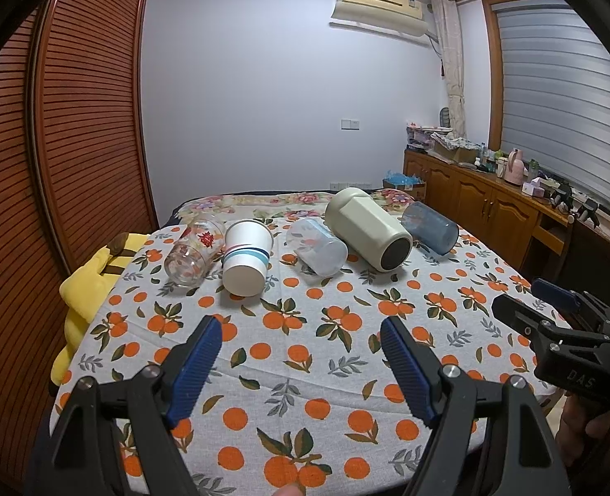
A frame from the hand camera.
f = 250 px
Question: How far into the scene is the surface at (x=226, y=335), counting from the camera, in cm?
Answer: Approximately 24.5cm

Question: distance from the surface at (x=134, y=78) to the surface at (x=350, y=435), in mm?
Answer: Approximately 1453mm

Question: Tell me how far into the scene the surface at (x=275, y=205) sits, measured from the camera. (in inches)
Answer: Approximately 53.5in

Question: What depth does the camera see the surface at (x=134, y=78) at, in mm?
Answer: Approximately 805mm

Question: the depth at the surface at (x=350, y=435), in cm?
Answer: Approximately 15.6cm

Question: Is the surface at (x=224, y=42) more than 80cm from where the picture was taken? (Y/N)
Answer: Y

